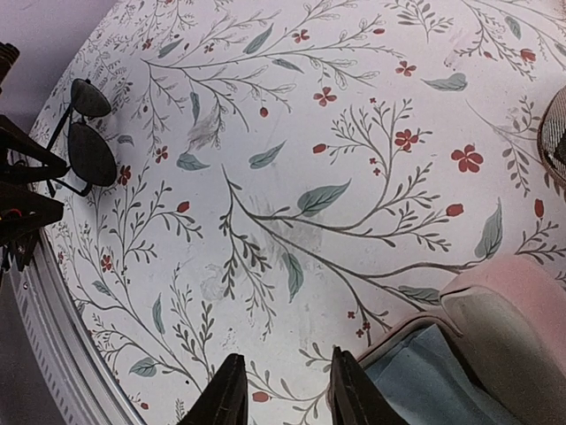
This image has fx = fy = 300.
**Question:** pixel (518, 125) vs pixel (456, 363), which is further away
**Answer:** Pixel (518, 125)

**Question:** Given pixel (142, 149) and pixel (240, 220), return the one closer to the camera.
**Answer:** Pixel (240, 220)

**Question:** How far off is pixel (357, 384) from whoever took this picture? A rough figure will do.
**Answer:** 7 centimetres

**Question:** As seen in the photo, which lies farther from the camera: pixel (250, 63) or pixel (374, 341)?
**Answer:** Pixel (250, 63)

